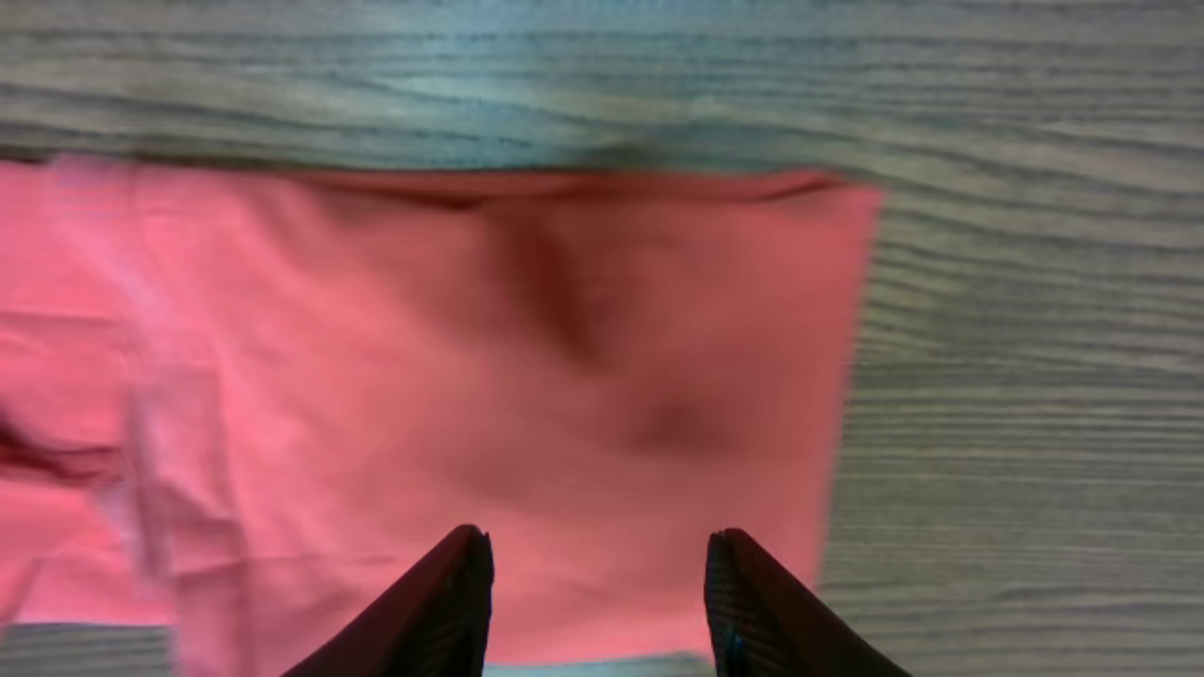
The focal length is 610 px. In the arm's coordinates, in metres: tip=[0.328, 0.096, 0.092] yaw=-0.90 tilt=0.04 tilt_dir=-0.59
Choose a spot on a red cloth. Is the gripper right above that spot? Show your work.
Red cloth: at (335, 363)
Going straight down, the gripper lands at: (584, 318)
Error right in the image ≈ -0.079 m
Error up in the image ≈ -0.014 m
Image right, in the arm's axes = (cos(yaw), sin(yaw)) = (cos(-0.90), sin(-0.90)) = (0.622, -0.783)
Image up, in the arm's axes = (-sin(yaw), cos(yaw)) = (0.783, 0.622)
Move = error right × image right + error up × image up = -0.079 × (0.622, -0.783) + (-0.014) × (0.783, 0.622) = (-0.060, 0.053) m
New position = tip + move = (0.328, 0.096) + (-0.060, 0.053) = (0.268, 0.149) m
Distance to move = √((-0.060)² + 0.053²) = 0.080 m
Lined up (within 0.02 m)? 0.080 ≥ 0.02, so no
